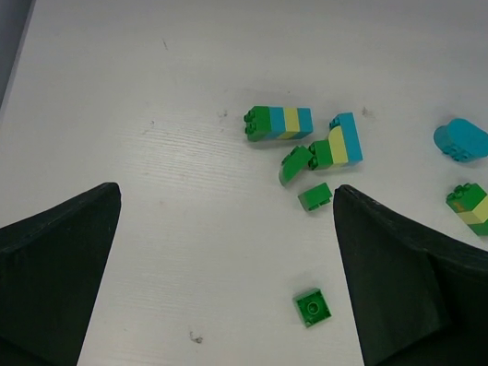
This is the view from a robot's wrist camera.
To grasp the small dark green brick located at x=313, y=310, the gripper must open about 3cm.
